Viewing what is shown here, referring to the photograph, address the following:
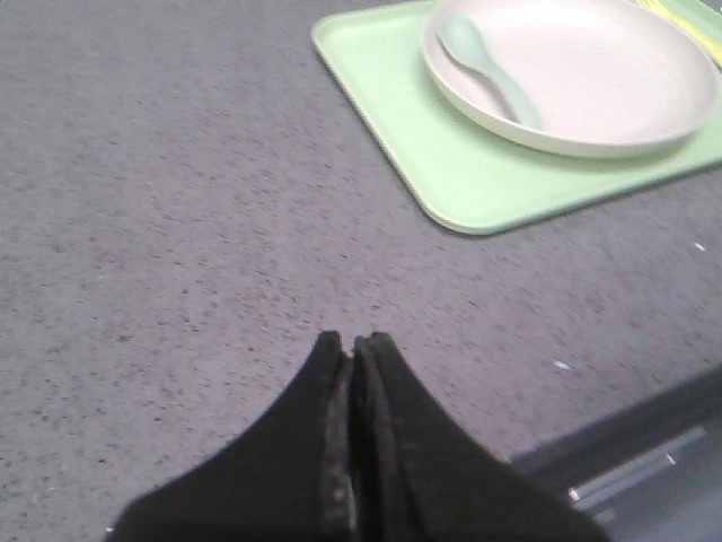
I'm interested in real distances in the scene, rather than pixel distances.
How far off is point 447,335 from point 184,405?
0.139 meters

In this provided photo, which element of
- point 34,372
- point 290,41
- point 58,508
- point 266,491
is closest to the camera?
point 266,491

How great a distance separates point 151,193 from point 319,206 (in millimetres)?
111

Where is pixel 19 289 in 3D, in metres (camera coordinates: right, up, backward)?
(-0.192, -0.024, -0.313)

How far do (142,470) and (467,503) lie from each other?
0.748ft

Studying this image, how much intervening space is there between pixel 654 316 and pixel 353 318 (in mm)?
169

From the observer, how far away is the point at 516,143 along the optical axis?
40.6 cm

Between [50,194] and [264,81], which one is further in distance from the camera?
[264,81]

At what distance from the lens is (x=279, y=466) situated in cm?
6.9

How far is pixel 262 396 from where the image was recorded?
27.4 cm

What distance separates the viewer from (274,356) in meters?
0.289

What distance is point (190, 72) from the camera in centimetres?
45.7

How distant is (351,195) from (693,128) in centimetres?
23.9

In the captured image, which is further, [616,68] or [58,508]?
[616,68]

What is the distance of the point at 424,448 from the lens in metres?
0.075

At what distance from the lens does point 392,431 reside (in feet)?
0.262

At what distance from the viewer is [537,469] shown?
26.3cm

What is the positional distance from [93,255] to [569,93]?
0.369m

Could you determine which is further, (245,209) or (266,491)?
(245,209)

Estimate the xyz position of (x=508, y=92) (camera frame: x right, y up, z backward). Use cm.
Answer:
(11.2, 11.8, -42.5)

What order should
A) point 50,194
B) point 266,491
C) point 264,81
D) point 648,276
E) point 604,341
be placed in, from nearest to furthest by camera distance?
point 266,491, point 604,341, point 648,276, point 50,194, point 264,81

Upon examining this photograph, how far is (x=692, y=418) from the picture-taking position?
1.048ft

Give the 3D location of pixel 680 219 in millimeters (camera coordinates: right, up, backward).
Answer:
(208, 17, -364)
